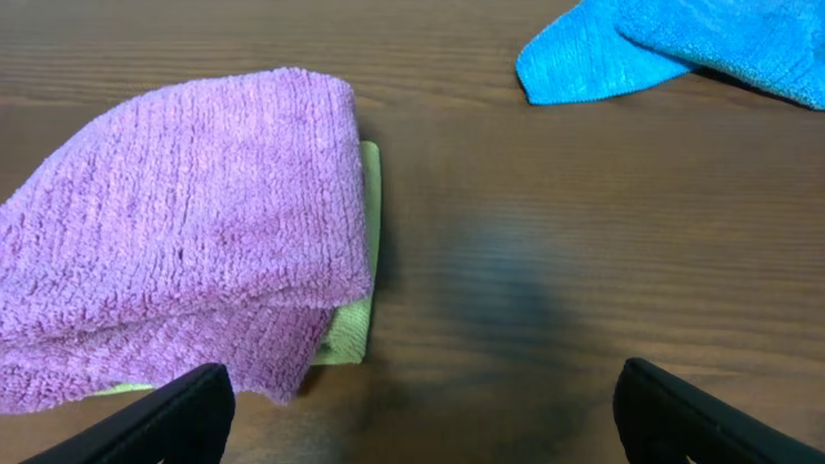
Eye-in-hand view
Operator: If one sentence says the blue cloth @ (580,65) is not left of centre and another says the blue cloth @ (580,65) is not right of centre, which sentence is correct, the second or the first?
[a] the second [b] the first
Robot: b
Operator: If you read the photo like a line of English text, does the purple cloth @ (184,262) come after or before the middle?
[a] after [b] before
Robot: b
